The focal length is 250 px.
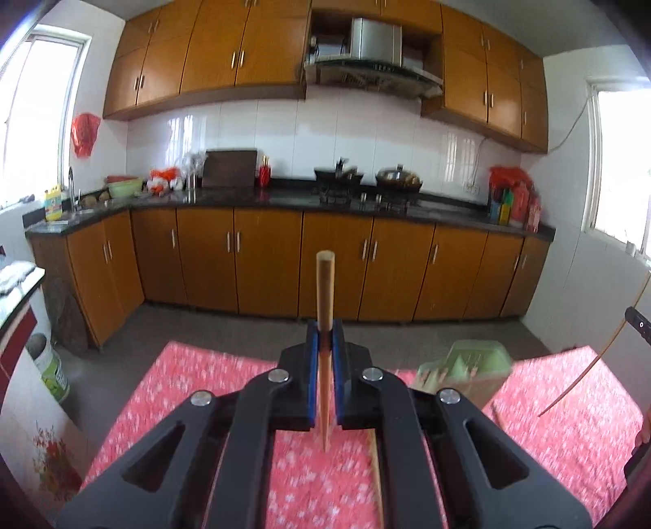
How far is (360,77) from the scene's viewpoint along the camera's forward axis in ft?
3.92

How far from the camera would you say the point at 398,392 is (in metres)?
0.07

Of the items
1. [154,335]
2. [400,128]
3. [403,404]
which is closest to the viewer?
[403,404]

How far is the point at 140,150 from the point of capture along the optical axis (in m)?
1.52

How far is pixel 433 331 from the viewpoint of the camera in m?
1.52

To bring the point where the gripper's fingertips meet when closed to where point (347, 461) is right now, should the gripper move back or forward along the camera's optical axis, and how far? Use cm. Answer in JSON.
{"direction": "forward", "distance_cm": 12.4}

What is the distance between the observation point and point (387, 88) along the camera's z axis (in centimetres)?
132.9

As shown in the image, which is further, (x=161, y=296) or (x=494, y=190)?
(x=494, y=190)

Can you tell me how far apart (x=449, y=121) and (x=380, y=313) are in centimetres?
147.1

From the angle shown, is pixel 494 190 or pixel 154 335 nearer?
pixel 154 335

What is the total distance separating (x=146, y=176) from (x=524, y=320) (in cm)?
341.3

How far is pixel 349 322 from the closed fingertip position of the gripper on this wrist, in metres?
1.49

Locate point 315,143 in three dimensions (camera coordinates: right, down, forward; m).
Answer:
(-0.061, -0.847, 1.596)

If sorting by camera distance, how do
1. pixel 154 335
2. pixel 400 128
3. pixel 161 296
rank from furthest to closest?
pixel 400 128, pixel 161 296, pixel 154 335

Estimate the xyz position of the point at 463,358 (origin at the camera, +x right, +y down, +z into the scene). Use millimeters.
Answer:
(189, 127, 286)

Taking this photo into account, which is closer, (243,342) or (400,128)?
(243,342)

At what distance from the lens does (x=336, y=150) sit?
1.62m

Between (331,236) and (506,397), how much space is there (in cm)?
108.7

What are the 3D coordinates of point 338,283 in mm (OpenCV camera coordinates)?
(79, 100, 1407)

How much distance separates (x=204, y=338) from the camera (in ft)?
4.20

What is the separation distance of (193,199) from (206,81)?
75.8 centimetres

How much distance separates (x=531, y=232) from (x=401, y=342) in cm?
123.8

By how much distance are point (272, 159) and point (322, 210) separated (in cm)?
70.5

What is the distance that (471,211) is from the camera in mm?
1722

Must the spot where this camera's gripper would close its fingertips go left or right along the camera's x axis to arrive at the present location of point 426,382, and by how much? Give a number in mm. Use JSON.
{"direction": "right", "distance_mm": 120}

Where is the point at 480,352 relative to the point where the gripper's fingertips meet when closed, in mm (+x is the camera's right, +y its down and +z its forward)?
(214, 85, 150)

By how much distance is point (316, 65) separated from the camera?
1059 millimetres
